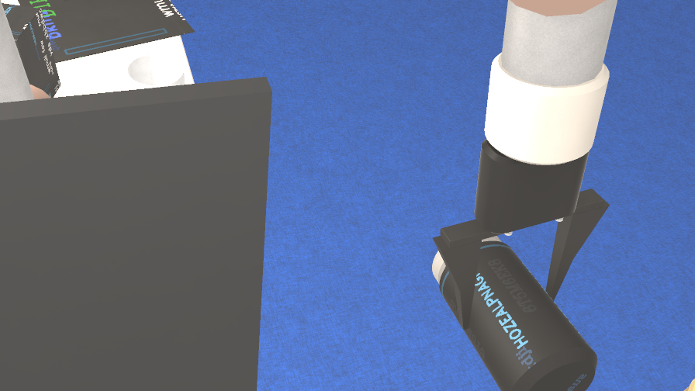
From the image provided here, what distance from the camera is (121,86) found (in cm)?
89.3

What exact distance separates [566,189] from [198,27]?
2.152m

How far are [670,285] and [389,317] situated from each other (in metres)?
0.830

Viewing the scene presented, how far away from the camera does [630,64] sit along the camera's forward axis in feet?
8.260

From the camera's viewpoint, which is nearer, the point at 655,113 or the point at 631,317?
the point at 631,317

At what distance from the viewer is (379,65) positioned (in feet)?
7.464

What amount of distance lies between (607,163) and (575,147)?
6.272 feet

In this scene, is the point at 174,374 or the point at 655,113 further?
the point at 655,113

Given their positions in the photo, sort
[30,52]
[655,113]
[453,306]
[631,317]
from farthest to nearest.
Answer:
[655,113]
[631,317]
[30,52]
[453,306]

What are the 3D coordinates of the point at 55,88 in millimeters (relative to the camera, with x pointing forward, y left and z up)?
(859, 410, 151)

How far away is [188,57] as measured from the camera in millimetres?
2157

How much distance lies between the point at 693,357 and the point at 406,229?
2.641 feet

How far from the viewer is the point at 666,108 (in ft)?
7.649

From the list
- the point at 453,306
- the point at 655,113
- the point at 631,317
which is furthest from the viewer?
the point at 655,113

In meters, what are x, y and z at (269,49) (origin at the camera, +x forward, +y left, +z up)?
(2.254, 0.287, 0.538)

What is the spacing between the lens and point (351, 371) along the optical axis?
1419 millimetres

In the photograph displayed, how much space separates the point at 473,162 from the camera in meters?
1.973

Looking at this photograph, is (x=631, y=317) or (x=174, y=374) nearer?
(x=174, y=374)

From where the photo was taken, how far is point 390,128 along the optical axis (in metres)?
2.035

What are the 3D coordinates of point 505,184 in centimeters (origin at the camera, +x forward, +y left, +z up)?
(33.0, -8.5, 0.6)

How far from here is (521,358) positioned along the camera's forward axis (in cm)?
36.9

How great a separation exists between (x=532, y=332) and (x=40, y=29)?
72.5 cm

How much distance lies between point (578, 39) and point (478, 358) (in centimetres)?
131.5
